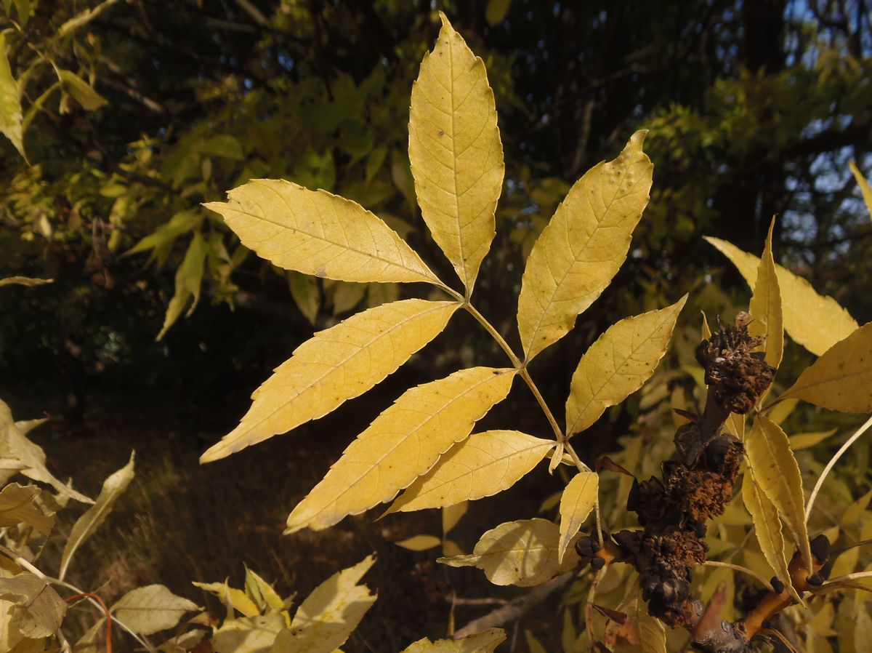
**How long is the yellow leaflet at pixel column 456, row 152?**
Around 0.078 m

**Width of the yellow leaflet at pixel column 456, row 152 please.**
Around 0.026 m

